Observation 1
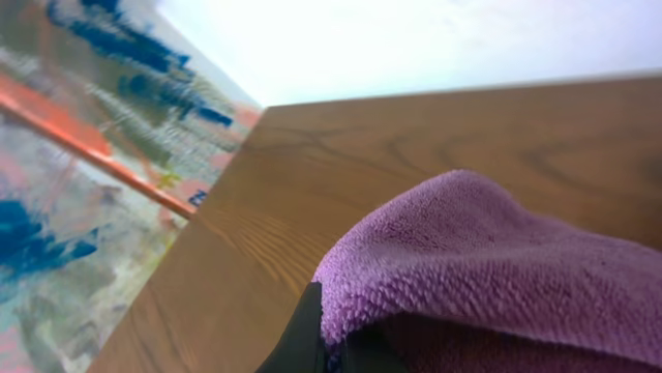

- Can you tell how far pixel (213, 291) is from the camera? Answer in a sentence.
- It's about 62.1 cm away.
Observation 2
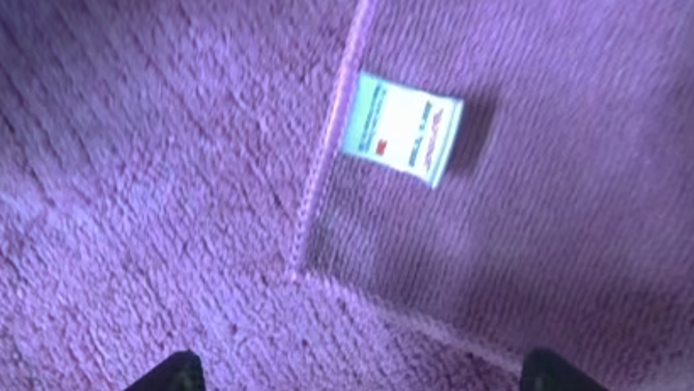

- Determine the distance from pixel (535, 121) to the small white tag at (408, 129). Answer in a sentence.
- I'd say 3.4 cm.
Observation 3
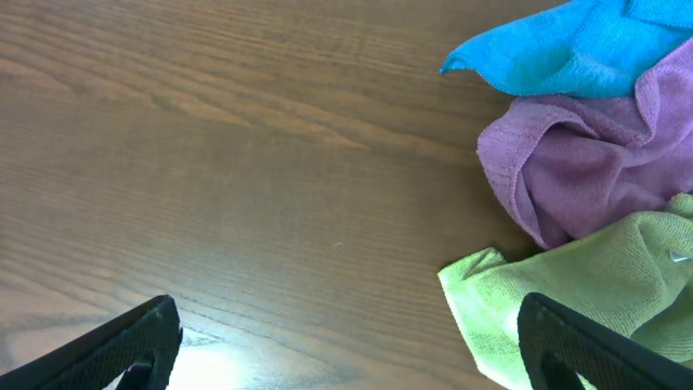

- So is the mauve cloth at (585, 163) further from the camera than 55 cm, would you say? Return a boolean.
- false
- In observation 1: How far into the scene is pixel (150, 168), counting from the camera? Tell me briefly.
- Around 89.6 cm.
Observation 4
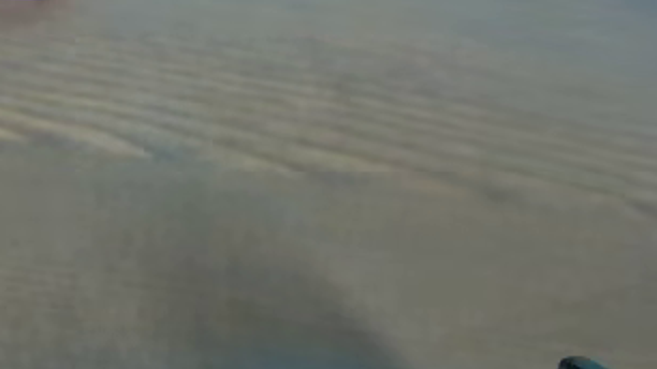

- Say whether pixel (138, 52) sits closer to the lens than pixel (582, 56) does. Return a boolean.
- true
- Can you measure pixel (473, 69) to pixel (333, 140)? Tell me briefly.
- Around 11.6 cm, point to point.
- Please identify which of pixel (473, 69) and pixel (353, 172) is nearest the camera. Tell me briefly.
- Pixel (353, 172), by the look of it.
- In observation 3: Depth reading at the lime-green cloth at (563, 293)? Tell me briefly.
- Close to 23.9 cm.
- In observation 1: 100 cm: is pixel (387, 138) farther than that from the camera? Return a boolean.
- false
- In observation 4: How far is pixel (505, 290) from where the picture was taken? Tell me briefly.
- 32.4 cm or so.
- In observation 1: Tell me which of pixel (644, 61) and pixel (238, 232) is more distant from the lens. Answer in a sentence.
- Pixel (238, 232) is deeper.
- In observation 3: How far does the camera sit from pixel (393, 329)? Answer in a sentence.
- The camera is 27.2 cm from pixel (393, 329).
